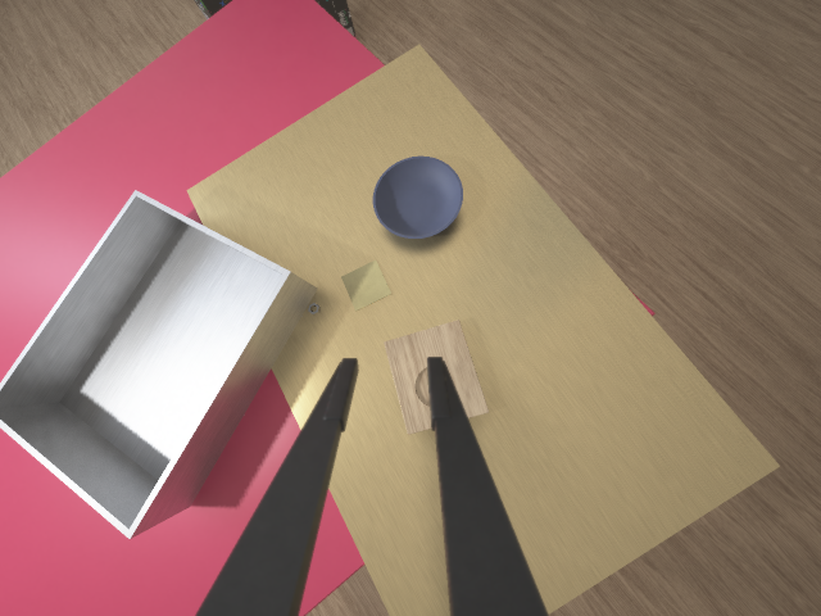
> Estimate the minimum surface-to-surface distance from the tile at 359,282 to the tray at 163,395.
3.4 centimetres.
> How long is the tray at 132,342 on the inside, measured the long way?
28.3 centimetres.
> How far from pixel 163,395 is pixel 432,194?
42.7 centimetres.
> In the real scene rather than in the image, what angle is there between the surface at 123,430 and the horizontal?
0°.
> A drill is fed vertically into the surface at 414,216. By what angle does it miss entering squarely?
0°.
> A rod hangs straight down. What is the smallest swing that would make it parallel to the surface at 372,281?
90°.
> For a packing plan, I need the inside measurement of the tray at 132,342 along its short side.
22.7 centimetres.
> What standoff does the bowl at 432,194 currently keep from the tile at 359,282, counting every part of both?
4.1 centimetres.
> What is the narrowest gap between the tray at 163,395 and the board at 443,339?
11.4 centimetres.
